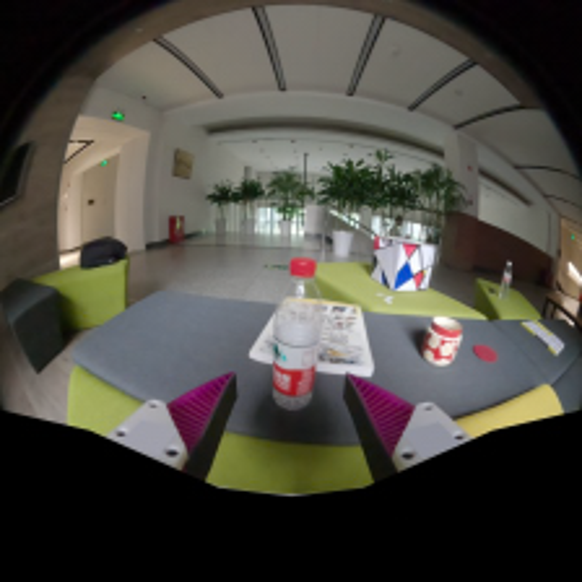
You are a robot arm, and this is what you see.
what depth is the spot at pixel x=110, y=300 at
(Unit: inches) 43 in or so.
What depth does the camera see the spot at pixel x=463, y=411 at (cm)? The camera is 27 cm from the spot at pixel x=463, y=411.
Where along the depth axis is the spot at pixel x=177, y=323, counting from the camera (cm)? Estimated at 55 cm.
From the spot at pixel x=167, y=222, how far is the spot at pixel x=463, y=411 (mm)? The distance is about 5340 mm.
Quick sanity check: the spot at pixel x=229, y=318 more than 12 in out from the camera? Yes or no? Yes
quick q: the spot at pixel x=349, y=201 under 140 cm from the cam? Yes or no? No
